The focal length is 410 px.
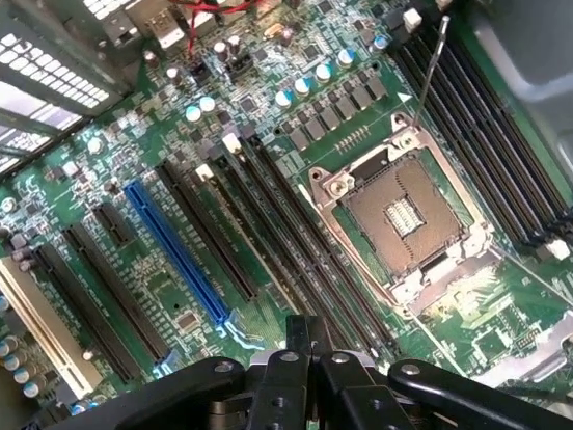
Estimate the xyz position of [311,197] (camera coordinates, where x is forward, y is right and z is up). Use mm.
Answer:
(231, 14, 10)

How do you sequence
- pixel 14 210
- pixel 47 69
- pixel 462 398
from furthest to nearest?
pixel 14 210, pixel 47 69, pixel 462 398

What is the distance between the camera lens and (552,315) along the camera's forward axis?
241mm

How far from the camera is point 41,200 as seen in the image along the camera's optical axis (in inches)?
8.80

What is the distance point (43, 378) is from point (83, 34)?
0.186 m

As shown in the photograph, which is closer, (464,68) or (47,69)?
(47,69)

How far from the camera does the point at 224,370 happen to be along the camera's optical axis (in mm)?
103

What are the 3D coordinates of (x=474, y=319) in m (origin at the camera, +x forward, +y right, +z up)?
(0.239, 0.109, -0.060)

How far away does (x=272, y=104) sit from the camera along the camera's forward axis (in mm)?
228

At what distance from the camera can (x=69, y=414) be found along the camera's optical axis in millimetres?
223

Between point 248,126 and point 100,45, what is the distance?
0.085m

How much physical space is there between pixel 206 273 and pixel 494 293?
0.545 ft

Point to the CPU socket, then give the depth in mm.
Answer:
[399, 213], 233 mm

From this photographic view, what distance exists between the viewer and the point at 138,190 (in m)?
0.217

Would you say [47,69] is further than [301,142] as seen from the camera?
No

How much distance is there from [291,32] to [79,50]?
0.106 m

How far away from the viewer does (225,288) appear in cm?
23.1

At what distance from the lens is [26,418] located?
21.9cm
